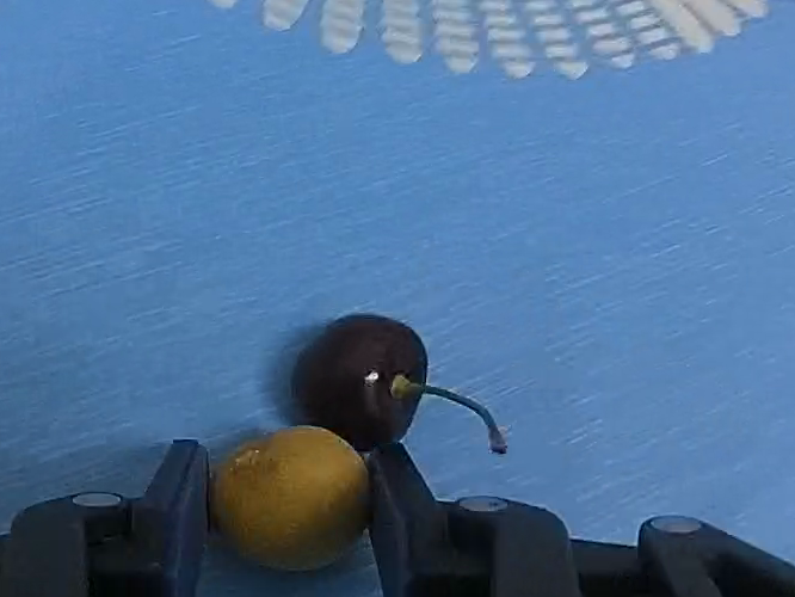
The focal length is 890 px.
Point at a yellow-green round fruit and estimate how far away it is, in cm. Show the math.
Location: (293, 493)
Opposite edges: (290, 429), (290, 570)
Span in the image = 570 - 429 = 141 px
Actual span ≈ 2.4 cm
Depth = focal length × actual span / span in the image = 890 × 2.4 / 141 = 15.1 cm
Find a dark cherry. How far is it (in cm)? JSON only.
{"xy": [359, 380], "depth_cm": 16.5}
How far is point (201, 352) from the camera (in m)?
0.184
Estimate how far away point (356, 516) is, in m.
0.144
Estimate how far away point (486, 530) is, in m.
0.100
